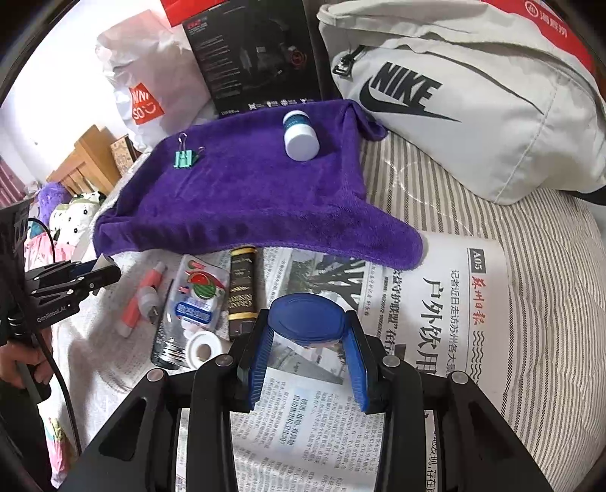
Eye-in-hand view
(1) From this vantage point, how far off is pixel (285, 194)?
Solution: The camera is 216mm from pixel (285, 194).
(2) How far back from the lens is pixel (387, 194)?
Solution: The camera is 203mm from pixel (387, 194).
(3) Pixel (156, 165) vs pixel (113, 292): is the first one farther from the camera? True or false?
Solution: True.
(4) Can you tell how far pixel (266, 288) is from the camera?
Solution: Around 174mm.
